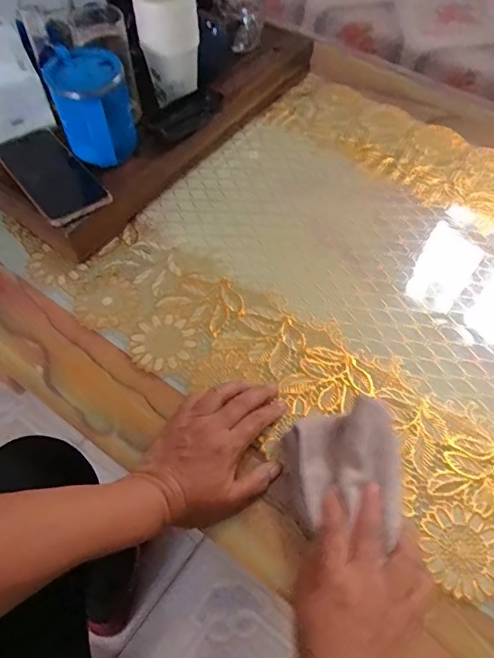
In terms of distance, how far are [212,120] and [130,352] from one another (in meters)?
0.334

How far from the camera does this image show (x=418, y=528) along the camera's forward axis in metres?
0.449

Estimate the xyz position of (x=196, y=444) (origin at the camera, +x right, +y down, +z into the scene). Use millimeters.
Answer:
(-45, 104, 445)

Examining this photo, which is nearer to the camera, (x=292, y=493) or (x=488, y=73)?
(x=292, y=493)

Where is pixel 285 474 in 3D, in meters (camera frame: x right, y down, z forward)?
(0.037, 0.137, 0.468)

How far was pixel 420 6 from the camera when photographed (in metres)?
1.099

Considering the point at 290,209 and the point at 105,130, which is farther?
the point at 290,209

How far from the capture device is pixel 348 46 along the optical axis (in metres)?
1.142

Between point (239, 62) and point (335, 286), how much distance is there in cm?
38.0

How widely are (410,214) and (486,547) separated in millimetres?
407

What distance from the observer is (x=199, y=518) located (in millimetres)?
435

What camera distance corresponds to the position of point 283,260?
619 mm

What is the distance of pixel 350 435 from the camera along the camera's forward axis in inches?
18.15

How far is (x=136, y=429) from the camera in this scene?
49.6 centimetres

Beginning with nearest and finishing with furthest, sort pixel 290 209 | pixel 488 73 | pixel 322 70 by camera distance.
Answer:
1. pixel 290 209
2. pixel 322 70
3. pixel 488 73

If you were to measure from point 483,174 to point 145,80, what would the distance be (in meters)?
0.487

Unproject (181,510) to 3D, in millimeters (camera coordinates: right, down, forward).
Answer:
(-56, 156, 426)

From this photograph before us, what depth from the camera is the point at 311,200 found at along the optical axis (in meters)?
0.679

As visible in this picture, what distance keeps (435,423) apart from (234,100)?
19.26 inches

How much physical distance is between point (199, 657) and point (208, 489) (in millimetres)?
521

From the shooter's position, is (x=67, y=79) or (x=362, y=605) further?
(x=67, y=79)

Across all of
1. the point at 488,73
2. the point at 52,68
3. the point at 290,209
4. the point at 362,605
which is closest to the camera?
the point at 362,605

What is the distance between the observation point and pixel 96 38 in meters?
0.617
